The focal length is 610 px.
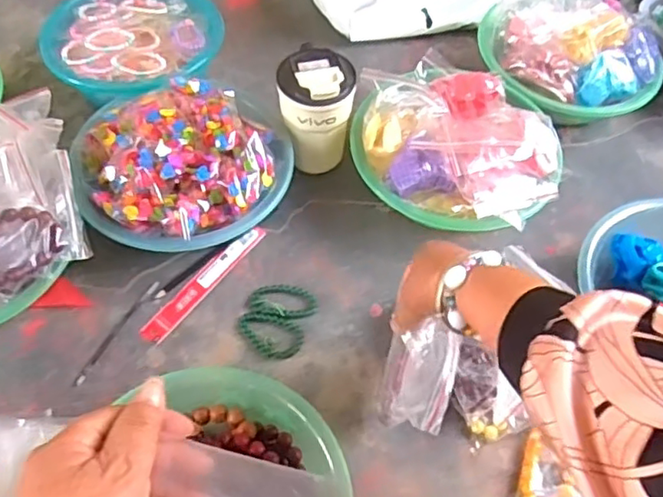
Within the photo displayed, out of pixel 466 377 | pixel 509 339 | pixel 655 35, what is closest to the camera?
pixel 509 339

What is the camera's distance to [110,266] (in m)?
0.667

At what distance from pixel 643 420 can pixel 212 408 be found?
0.374 meters

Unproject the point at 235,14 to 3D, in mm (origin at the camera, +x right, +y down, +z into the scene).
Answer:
(-146, -356, 927)

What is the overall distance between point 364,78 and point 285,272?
0.258m

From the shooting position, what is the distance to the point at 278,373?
0.620 m

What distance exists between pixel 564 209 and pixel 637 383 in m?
0.473

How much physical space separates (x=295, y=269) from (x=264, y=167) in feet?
0.389

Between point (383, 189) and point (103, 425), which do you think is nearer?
point (103, 425)

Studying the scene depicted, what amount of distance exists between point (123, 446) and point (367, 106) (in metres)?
0.519

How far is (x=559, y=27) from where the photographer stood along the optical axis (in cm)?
78.6

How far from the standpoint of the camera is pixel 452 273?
42.3cm

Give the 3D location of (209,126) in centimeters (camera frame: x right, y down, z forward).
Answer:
(-13.0, -13.1, 65.2)

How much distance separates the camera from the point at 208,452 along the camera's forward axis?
32.5 cm

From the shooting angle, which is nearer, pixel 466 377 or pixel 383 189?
pixel 466 377

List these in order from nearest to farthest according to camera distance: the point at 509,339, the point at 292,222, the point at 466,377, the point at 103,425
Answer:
the point at 103,425, the point at 509,339, the point at 466,377, the point at 292,222

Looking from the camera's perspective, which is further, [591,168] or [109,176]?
[591,168]

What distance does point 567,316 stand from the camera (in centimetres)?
33.8

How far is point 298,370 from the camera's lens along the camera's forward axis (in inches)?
24.47

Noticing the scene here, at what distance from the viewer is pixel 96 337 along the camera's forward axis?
63.8cm

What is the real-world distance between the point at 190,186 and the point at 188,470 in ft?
1.229

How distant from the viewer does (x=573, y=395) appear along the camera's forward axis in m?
0.325

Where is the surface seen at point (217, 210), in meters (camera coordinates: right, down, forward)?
(-0.121, -0.040, 0.648)
